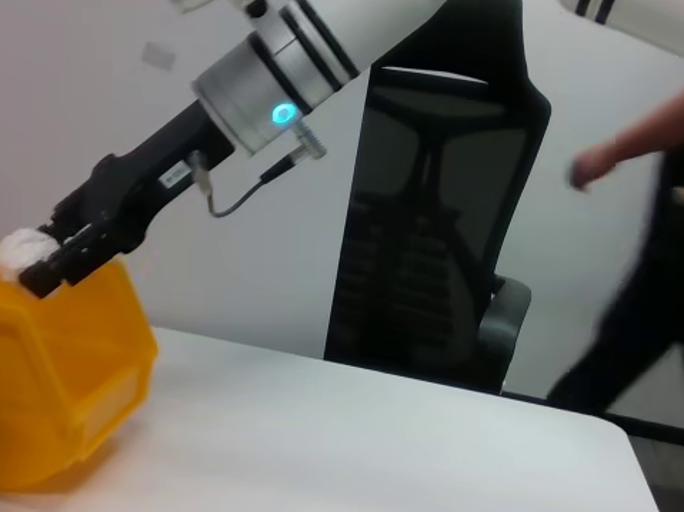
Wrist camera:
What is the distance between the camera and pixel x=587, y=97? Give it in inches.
About 95.9 in.
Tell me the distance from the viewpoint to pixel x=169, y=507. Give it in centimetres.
Somewhere near 52.9 cm.
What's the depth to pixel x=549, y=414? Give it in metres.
About 0.792 m from the camera.
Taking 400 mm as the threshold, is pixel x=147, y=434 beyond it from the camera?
Yes
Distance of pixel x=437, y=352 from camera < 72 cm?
No
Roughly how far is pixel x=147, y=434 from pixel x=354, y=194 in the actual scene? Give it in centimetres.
roughly 119.0 cm
